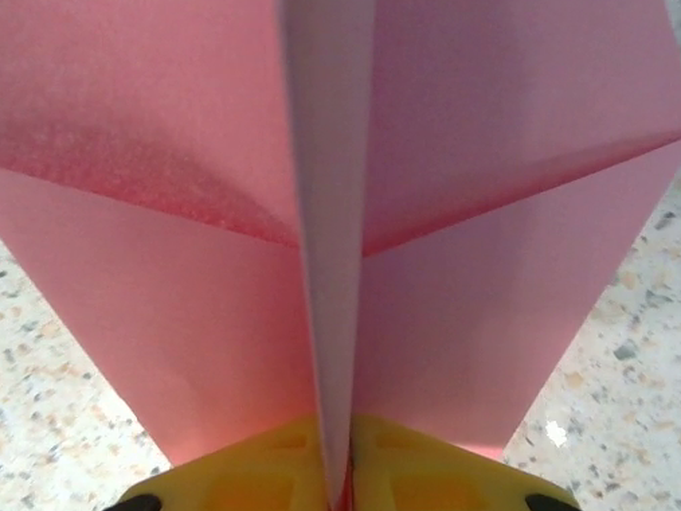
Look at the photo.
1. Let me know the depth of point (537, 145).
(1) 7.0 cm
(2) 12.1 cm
1
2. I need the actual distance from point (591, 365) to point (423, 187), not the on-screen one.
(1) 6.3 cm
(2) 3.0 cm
1
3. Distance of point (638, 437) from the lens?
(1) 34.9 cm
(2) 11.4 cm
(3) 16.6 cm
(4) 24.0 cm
2
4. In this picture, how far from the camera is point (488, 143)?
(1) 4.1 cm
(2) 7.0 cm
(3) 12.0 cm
2
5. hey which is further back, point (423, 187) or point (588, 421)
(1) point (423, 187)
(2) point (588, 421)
2
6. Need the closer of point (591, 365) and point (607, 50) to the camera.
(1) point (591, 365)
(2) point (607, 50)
2
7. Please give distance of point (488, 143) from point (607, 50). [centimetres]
1.9 cm
